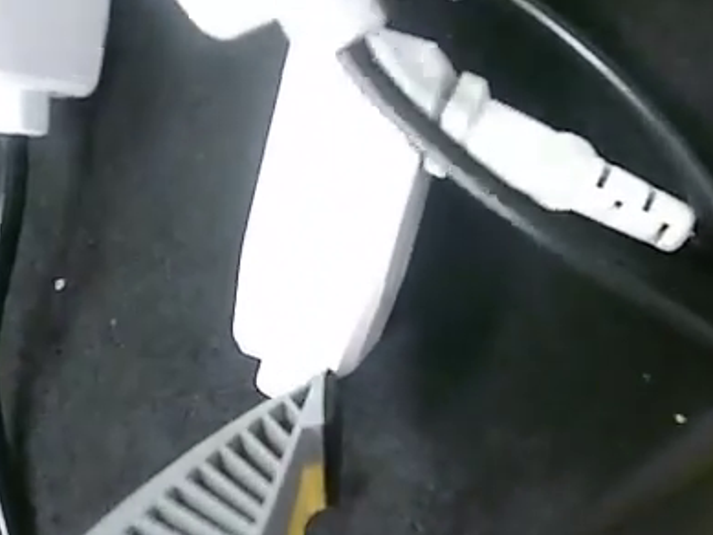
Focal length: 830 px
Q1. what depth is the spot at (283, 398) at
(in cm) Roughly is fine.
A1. 12

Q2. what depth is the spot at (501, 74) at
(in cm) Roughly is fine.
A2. 13

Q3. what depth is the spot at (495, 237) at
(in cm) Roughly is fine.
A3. 13

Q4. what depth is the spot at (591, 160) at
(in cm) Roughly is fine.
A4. 12

